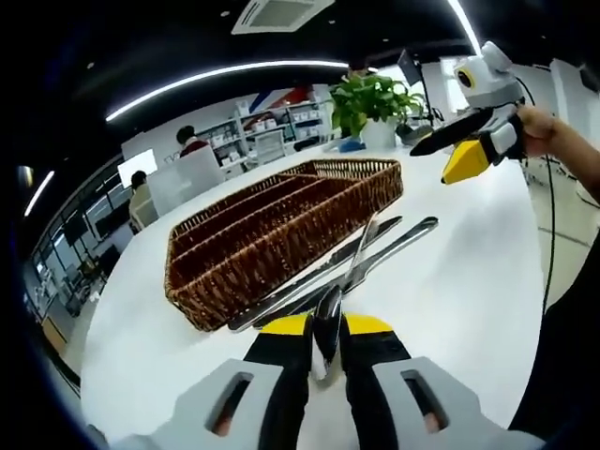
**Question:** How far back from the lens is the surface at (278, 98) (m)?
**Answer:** Approximately 3.802m.

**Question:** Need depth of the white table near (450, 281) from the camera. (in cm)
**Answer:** Approximately 13.1cm.

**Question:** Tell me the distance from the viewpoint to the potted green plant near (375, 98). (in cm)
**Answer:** Approximately 54.5cm.

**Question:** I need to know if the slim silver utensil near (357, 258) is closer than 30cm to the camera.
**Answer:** Yes.

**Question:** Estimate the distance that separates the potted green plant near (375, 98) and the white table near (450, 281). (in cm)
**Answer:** Approximately 64.6cm.

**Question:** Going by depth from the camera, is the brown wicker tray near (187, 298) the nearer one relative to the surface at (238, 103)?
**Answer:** Yes.

